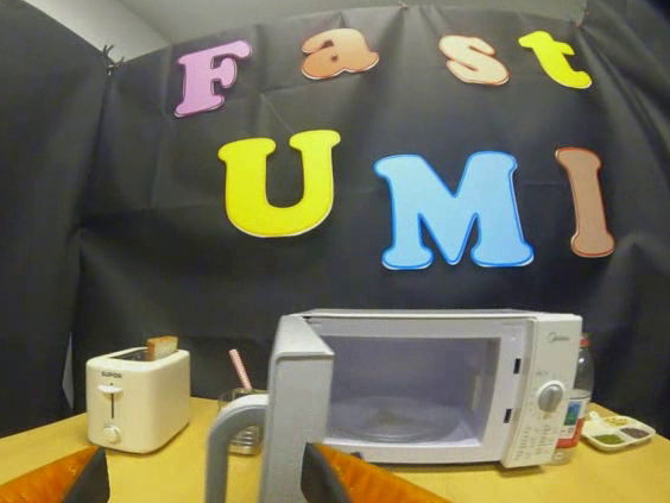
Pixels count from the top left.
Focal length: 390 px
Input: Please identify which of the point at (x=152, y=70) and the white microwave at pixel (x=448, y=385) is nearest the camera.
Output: white microwave at pixel (x=448, y=385)
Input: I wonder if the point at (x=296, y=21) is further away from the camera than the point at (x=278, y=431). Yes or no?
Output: Yes
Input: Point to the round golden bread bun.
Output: No round golden bread bun visible
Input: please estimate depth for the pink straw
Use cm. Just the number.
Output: 63.0
